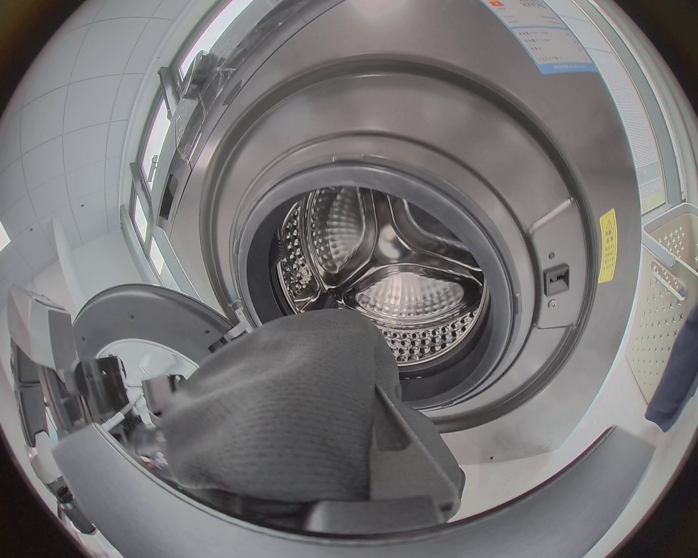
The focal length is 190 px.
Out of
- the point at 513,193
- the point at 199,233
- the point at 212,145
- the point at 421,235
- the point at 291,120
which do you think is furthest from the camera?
the point at 421,235

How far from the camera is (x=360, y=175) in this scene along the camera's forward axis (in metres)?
0.115

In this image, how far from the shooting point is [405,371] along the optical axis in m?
0.281

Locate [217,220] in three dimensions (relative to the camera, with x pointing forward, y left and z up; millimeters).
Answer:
(198, 163, 73)

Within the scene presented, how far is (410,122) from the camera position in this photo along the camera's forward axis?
9.3 centimetres

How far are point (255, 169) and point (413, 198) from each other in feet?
0.473

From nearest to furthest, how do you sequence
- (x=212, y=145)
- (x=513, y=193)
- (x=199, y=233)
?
(x=513, y=193)
(x=212, y=145)
(x=199, y=233)

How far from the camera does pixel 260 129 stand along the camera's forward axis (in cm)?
12.6

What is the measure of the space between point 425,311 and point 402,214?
0.805ft

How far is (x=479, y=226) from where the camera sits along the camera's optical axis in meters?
0.104

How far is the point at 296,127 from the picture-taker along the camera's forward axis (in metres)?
0.119

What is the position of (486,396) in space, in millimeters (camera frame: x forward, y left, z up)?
(168, -161, -138)

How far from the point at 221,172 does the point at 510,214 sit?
260mm

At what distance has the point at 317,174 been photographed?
126 millimetres

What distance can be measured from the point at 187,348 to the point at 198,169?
0.826ft

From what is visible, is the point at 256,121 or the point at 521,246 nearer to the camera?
the point at 521,246

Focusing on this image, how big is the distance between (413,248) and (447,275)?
0.345ft

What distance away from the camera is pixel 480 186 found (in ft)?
0.315

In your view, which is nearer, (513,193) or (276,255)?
(513,193)

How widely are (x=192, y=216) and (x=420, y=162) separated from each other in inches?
11.09

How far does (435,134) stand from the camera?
9.2 centimetres

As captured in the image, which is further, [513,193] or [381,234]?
[381,234]

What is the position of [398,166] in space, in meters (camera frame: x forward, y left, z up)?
(0.107, -0.031, 0.071)
